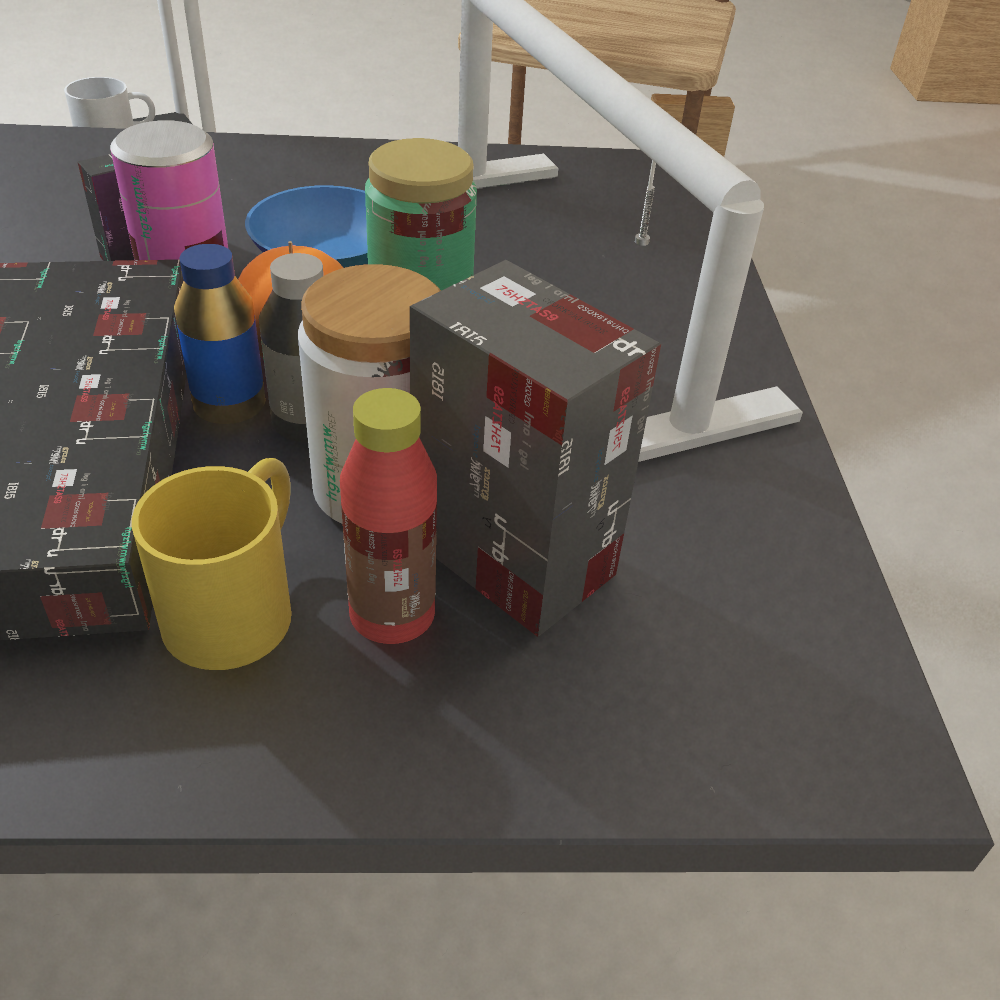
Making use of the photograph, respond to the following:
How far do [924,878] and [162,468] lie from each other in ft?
3.172

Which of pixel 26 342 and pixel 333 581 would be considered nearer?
pixel 333 581

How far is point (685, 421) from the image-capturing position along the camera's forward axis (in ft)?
2.120

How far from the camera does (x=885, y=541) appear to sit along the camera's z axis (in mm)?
1520

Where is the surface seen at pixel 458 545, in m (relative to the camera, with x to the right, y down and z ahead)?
(-0.023, 0.025, 0.550)

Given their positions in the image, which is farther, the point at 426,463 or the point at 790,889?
the point at 790,889

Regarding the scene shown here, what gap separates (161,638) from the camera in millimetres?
523

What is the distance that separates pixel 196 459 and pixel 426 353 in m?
0.212

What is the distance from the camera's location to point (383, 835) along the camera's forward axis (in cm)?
45.0

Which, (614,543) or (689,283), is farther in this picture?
(689,283)

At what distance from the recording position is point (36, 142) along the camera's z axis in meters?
0.931

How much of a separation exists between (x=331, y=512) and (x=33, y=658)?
0.172m

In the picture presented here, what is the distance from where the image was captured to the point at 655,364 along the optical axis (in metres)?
0.472

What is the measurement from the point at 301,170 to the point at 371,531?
0.558 m

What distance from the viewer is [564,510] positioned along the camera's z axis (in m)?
0.481

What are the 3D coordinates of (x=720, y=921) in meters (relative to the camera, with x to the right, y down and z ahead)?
(0.235, 0.450, 1.079)

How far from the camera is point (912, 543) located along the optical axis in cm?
152.0
